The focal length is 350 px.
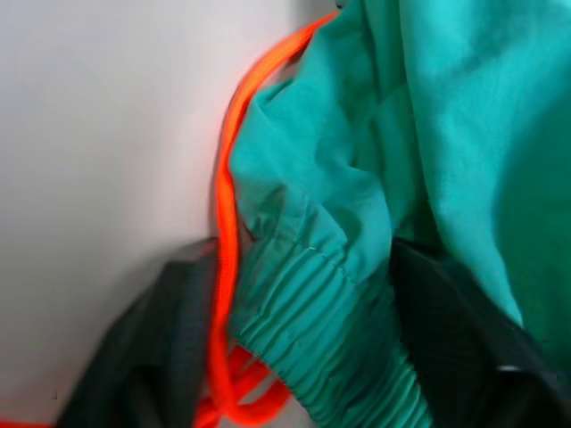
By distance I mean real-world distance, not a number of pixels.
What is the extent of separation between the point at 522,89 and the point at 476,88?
0.043 feet

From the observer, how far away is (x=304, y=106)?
0.108 meters

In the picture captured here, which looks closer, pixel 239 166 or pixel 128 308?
pixel 128 308

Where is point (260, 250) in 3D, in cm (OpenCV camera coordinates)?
(-0.5, 0.9, 9.0)

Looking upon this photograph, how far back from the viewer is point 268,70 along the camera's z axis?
0.107m

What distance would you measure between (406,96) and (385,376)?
2.98 inches

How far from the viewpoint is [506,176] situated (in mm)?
90

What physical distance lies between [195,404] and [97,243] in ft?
0.159

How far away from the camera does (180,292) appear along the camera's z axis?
0.227 feet

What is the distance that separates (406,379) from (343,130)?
7.2 centimetres

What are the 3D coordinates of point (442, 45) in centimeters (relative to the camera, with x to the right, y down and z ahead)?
(4.2, -4.3, 8.8)

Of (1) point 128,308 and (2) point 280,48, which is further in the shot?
(2) point 280,48

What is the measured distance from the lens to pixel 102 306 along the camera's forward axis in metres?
0.089

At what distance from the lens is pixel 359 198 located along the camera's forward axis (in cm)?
9.4

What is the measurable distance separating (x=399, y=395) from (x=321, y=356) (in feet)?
0.070

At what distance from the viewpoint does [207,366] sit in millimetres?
83

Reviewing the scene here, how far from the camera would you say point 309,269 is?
0.263ft

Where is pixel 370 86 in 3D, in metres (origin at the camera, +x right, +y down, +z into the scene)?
(0.028, -0.040, 0.110)

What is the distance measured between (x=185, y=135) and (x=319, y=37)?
2.23 inches

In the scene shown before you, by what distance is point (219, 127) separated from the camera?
0.104 metres
